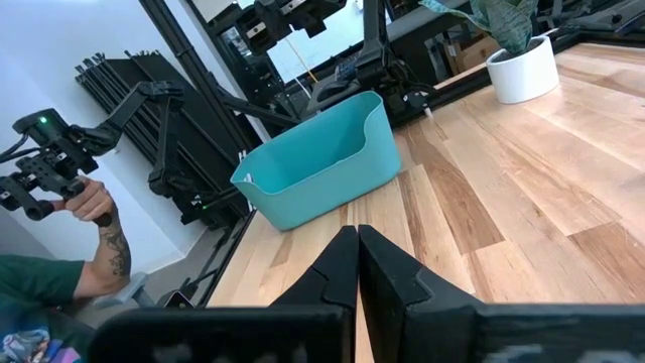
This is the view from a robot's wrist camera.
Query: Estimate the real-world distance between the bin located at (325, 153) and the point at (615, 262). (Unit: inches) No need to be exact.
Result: 18 in
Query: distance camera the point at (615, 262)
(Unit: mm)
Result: 244 mm
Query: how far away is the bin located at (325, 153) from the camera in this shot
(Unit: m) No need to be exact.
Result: 0.64 m
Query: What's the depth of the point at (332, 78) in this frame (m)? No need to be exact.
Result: 1.42 m
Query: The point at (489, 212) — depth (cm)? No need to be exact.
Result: 35 cm
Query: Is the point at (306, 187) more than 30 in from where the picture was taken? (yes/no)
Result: no
